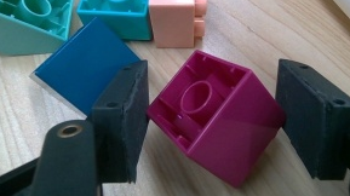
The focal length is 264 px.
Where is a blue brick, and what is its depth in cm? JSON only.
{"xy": [85, 63], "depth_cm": 9.9}
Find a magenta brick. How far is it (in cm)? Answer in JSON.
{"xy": [216, 113], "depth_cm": 7.1}
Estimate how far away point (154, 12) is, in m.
0.111
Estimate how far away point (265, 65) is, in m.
0.128
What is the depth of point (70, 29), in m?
0.140
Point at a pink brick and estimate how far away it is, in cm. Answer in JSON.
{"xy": [175, 0], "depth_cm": 10.8}
